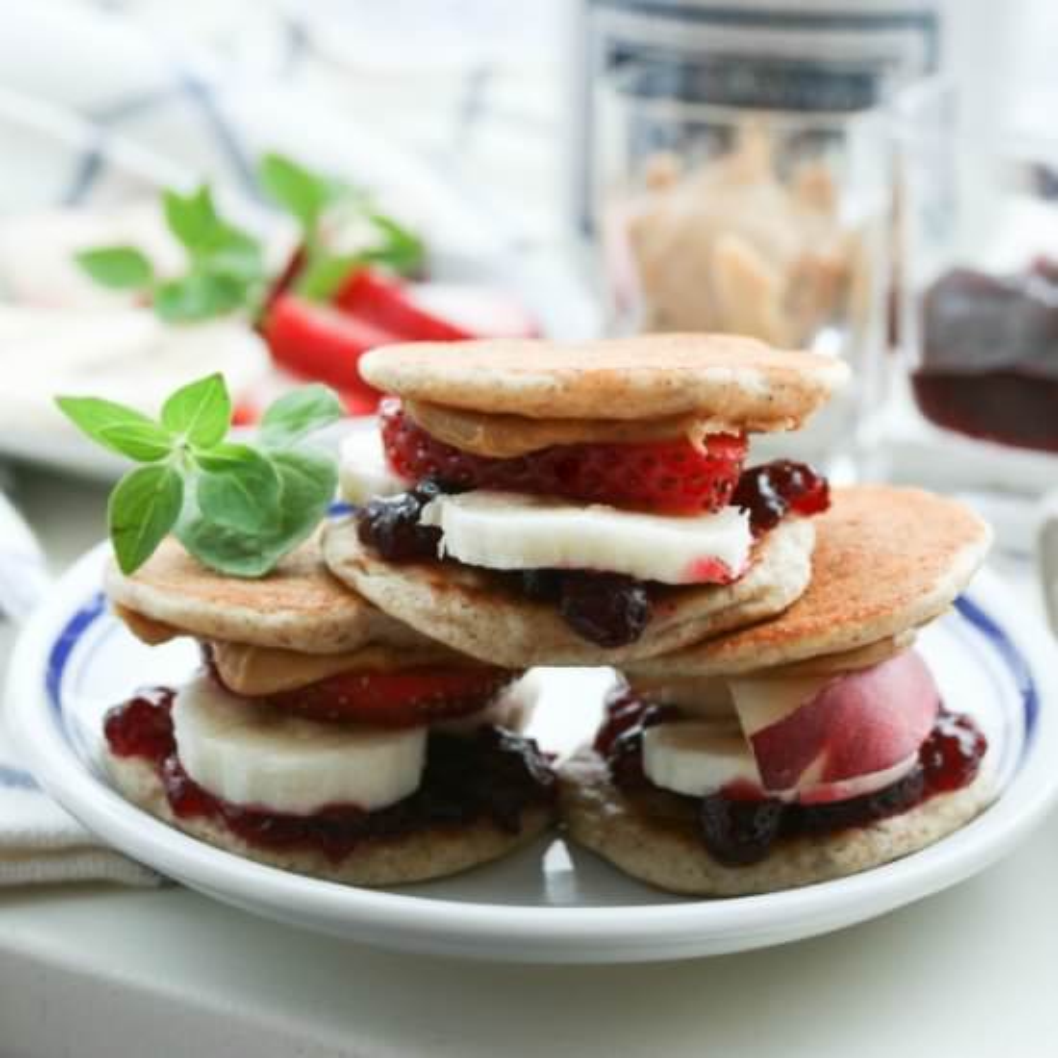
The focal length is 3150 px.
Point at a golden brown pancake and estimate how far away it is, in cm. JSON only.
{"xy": [539, 624], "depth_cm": 44.9}
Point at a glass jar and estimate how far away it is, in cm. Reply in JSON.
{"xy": [753, 231], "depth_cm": 72.5}
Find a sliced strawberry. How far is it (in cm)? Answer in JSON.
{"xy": [579, 468], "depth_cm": 45.8}
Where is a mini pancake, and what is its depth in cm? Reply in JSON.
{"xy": [614, 377], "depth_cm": 44.3}
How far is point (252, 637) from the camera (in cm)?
45.8
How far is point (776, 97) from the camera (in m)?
0.767
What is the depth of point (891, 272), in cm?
70.8
